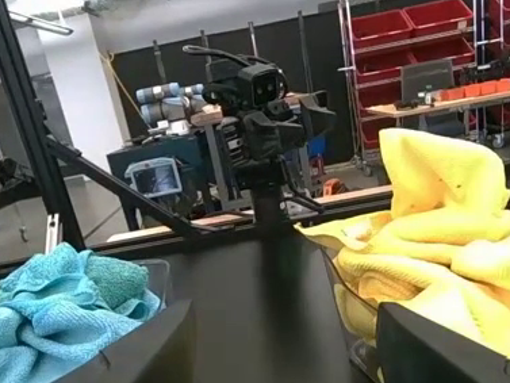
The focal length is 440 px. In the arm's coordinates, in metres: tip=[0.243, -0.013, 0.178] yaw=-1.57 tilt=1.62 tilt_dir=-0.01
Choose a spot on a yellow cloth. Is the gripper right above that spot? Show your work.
Yellow cloth: at (483, 268)
Where the gripper would land: below the picture
Offset right in the picture ≈ 0.120 m
Offset up in the picture ≈ 0.157 m
Picture right, in the arm's axes = (cos(yaw), sin(yaw)) = (cos(-1.57), sin(-1.57)) = (0.001, -1.000)
Picture up, in the arm's axes = (-sin(yaw), cos(yaw)) = (1.000, 0.001)
Move = offset right · picture right + offset up · picture up = 0.120 · (0.001, -1.000) + 0.157 · (1.000, 0.001) = (0.157, -0.120) m
New position = tip + move = (0.243, -0.013) + (0.157, -0.120) = (0.400, -0.133) m
Distance to move = √(0.157² + (-0.120)²) = 0.198 m
Lined up (within 0.02 m)? 0.198 ≥ 0.02, so no
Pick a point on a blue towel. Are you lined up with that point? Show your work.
Blue towel: at (87, 294)
Where the gripper would land: below the picture
Offset right in the picture ≈ -0.161 m
Offset up in the picture ≈ 0.226 m
Picture right, in the arm's axes = (cos(yaw), sin(yaw)) = (cos(-1.57), sin(-1.57)) = (0.001, -1.000)
Picture up, in the arm's axes = (-sin(yaw), cos(yaw)) = (1.000, 0.001)
Move = offset right · picture right + offset up · picture up = -0.161 · (0.001, -1.000) + 0.226 · (1.000, 0.001) = (0.226, 0.161) m
New position = tip + move = (0.243, -0.013) + (0.226, 0.161) = (0.469, 0.148) m
Distance to move = √(0.226² + 0.161²) = 0.277 m
Lined up (within 0.02 m)? 0.277 ≥ 0.02, so no
